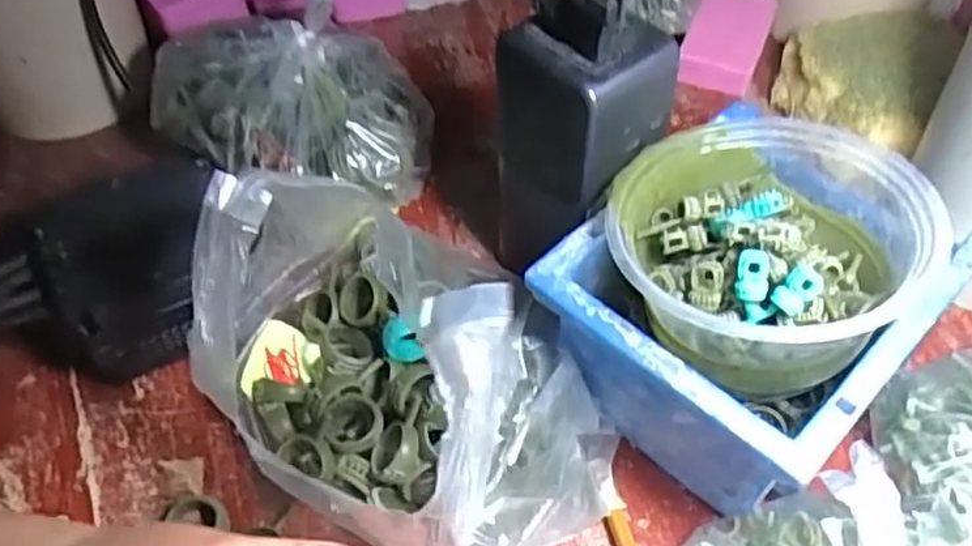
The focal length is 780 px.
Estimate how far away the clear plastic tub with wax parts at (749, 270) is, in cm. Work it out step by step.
Edge pixels: (607, 244), (953, 244)
True span ≈ 13.2 cm
Span in the image = 953 - 607 = 346 px
Distance from the camera = focal length · true span / span in the image = 780 · 13.2 / 346 = 29.8 cm
